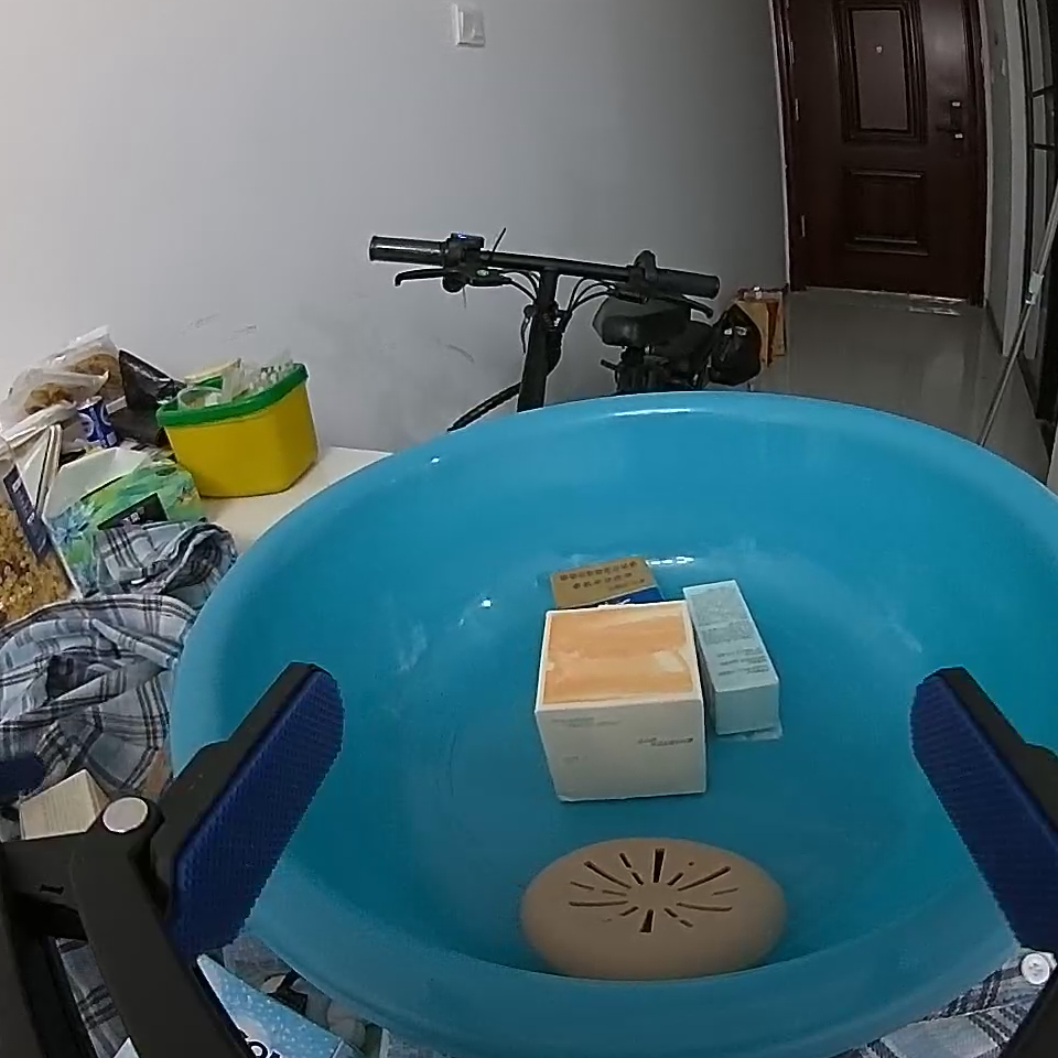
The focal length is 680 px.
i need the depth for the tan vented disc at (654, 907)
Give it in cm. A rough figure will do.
Approximately 17 cm

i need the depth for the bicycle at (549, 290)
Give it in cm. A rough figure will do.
Approximately 90 cm

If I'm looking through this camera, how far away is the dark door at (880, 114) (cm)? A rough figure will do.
Approximately 324 cm

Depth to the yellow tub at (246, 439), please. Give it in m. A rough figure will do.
Approximately 0.50 m

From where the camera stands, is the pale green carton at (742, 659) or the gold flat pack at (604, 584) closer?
The pale green carton

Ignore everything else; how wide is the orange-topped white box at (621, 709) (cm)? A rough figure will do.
Approximately 6 cm

